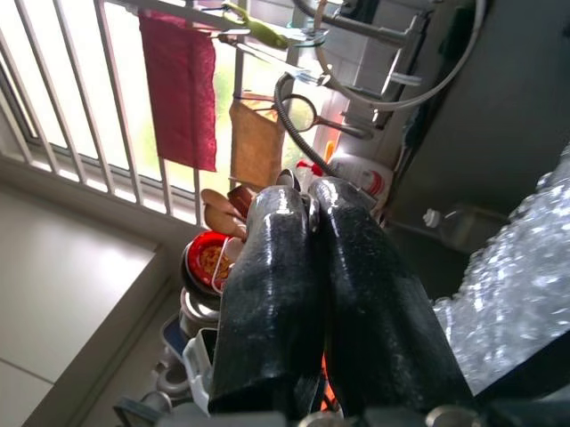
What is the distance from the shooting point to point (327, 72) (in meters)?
0.573

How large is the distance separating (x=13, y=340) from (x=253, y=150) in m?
0.795

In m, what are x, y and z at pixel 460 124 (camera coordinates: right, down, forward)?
(0.270, -0.128, 0.539)

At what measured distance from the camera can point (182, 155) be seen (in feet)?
2.871

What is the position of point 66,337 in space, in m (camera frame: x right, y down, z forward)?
(-0.571, 0.339, 0.933)

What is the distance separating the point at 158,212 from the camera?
3.457ft

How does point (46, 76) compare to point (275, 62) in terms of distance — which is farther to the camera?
point (46, 76)

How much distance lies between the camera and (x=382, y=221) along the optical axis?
69.6cm

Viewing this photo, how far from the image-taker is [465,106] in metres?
0.520

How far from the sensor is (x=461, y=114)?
1.733 ft

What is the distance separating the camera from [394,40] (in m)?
0.507

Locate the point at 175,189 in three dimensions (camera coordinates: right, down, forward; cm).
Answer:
(-31.0, -5.7, 102.9)

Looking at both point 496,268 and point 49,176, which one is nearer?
point 496,268

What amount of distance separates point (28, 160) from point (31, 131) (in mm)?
96

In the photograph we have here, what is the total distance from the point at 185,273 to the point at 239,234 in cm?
16.3

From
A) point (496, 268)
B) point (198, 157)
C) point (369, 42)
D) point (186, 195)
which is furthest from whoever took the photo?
point (186, 195)

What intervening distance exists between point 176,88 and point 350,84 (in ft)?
1.256

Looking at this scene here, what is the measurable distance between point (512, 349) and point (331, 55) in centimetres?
53.9

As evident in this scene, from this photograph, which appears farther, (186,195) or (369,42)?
(186,195)

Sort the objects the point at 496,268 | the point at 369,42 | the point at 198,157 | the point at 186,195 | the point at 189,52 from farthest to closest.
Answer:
the point at 186,195, the point at 198,157, the point at 189,52, the point at 369,42, the point at 496,268

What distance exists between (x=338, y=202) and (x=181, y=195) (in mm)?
1014

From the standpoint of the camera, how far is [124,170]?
3.533 feet

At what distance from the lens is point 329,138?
750 mm
